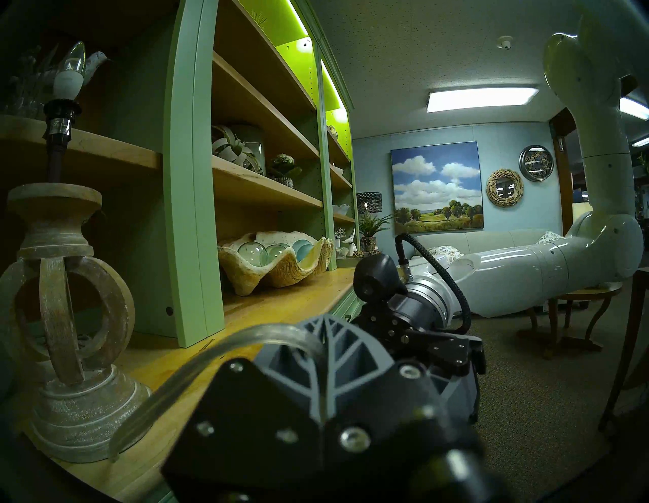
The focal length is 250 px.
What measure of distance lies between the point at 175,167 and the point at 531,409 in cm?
170.8

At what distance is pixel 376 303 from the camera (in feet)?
0.659

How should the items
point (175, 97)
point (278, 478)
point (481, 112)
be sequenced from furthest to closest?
point (481, 112)
point (175, 97)
point (278, 478)

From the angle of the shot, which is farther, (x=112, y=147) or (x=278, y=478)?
(x=112, y=147)

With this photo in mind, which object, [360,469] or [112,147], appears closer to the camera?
[360,469]

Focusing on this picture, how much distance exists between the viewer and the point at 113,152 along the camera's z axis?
0.290 m

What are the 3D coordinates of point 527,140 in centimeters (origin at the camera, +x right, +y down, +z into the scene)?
(274.4, -147.6, 285.8)

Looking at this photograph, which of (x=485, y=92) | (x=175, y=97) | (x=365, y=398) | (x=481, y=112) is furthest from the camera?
(x=481, y=112)

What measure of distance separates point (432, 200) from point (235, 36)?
3123 mm

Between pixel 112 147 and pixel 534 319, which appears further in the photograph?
pixel 534 319

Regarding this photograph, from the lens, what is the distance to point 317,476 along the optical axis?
0.148 ft

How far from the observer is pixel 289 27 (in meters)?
1.164

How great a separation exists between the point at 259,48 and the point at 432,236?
2918mm

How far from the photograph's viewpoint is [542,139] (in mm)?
2782

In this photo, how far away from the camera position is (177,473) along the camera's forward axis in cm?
4.2

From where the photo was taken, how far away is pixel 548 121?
2.707m

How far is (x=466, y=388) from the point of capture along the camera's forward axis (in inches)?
4.50

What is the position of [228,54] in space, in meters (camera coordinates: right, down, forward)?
(-0.325, -0.668, 0.738)

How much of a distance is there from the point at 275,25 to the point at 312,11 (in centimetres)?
22.0

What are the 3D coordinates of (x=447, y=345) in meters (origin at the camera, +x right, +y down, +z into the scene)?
(0.077, 0.059, 0.146)

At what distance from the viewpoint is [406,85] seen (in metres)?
2.310

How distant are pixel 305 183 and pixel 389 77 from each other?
177.2 cm

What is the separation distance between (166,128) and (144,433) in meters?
0.417
